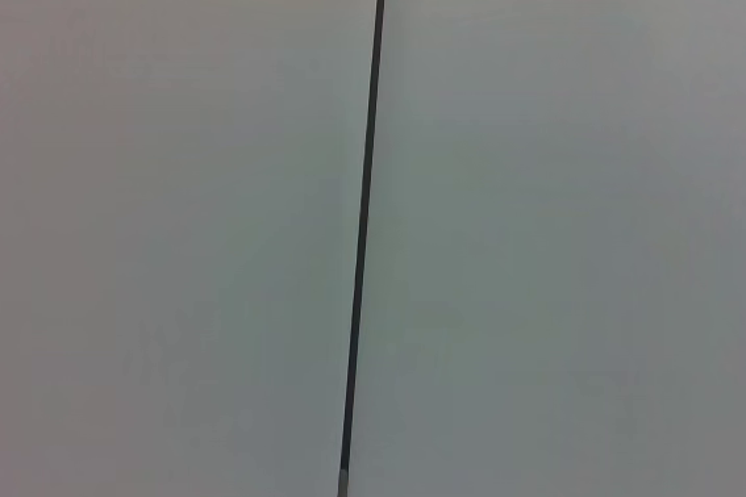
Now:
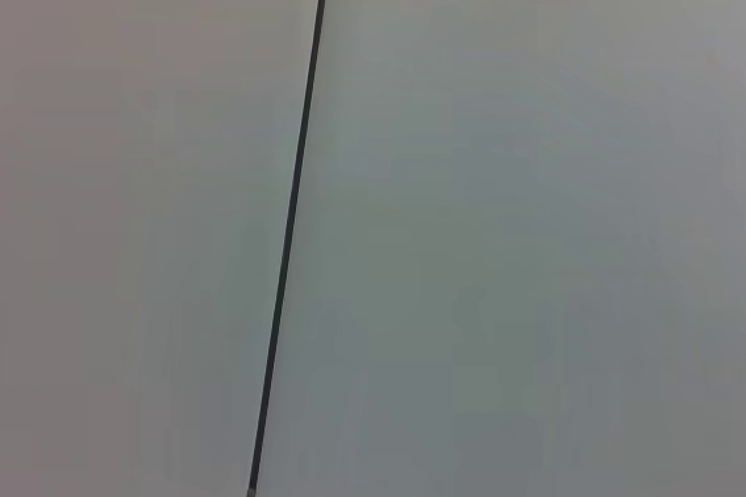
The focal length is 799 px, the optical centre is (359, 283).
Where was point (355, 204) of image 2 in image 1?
[443, 134]
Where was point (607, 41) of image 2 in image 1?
out of view
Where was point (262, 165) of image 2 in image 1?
[333, 95]
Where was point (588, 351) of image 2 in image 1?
[732, 289]
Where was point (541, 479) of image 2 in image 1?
[683, 441]
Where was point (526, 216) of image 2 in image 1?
[647, 134]
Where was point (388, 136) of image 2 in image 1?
[477, 51]
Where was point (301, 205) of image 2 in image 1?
[381, 140]
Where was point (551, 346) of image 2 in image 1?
[686, 285]
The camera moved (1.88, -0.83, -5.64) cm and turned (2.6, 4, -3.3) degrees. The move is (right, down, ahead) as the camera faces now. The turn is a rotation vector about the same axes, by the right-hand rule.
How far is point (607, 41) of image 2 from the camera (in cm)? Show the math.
In image 1: out of view, so can't triangulate
Depth ≈ 46.2 cm
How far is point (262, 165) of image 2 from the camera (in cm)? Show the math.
In image 1: (333, 95)
Lens distortion: small
Without the rotation = (333, 95) rotated by (-2.6, -4, 3.3) degrees = (287, 129)
Parallax in y = 129 - 165 = -36 px
Pixels from centre = 129 - 283 = -154 px
Depth = (focal length × move down - pixels from centre × move ahead) / parallax = (799 × (-0.83) - (-154) × (-5.64)) / (-36) = (-663.17 - 868.56) / (-36) = -1531.73 / (-36) = 42.5 cm
